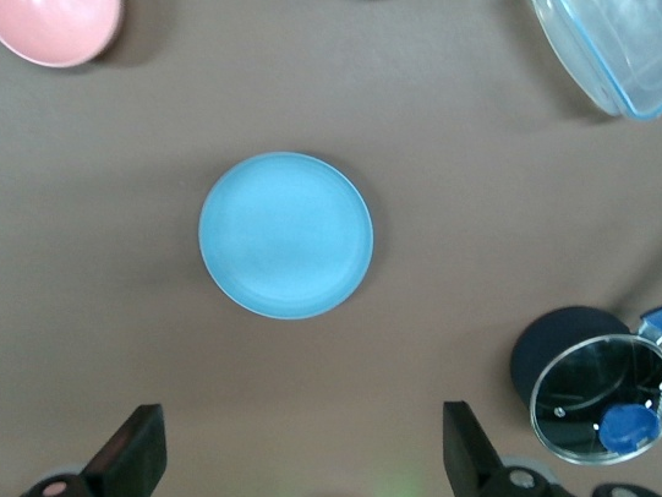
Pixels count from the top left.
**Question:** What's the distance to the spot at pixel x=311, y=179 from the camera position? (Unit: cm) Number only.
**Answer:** 54.9

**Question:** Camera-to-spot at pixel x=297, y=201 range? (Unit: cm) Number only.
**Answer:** 55.8

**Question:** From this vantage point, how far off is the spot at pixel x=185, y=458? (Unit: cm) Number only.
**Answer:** 67.7

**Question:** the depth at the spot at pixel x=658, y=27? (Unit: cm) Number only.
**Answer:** 43.9

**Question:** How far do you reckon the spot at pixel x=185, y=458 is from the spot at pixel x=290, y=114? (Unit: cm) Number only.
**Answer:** 49.9

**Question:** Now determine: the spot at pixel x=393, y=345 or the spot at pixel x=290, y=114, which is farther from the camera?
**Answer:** spot at pixel x=393, y=345

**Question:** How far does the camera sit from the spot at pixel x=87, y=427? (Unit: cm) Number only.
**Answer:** 66.4

